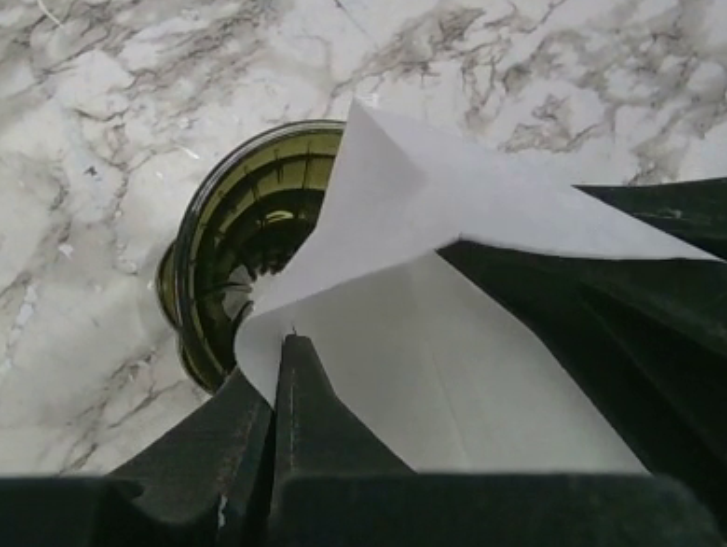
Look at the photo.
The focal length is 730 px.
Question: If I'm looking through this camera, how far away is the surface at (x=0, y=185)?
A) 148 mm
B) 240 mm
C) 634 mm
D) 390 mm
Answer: D

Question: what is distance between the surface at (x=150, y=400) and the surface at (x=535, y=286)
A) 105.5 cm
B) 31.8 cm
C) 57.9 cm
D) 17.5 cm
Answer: B

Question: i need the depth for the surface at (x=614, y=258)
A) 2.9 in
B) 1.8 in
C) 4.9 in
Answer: C

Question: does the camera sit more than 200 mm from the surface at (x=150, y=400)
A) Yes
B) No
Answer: A

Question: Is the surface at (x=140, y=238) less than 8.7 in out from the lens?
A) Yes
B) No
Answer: B

